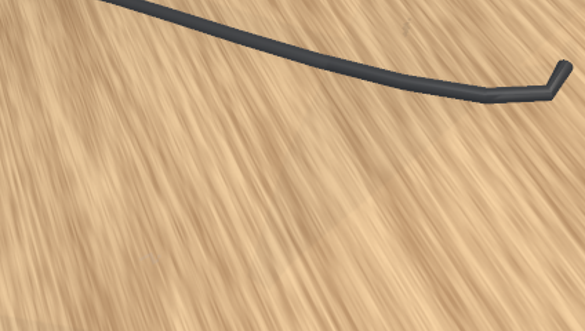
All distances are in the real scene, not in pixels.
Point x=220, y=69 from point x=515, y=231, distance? about 79 mm
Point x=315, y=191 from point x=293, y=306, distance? about 25 mm
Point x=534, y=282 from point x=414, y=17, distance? about 69 mm
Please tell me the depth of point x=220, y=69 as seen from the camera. about 177 mm
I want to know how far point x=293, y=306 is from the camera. about 140 mm
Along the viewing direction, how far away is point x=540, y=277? about 130 mm
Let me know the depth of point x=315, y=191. about 152 mm
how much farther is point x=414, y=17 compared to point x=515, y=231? about 34 mm
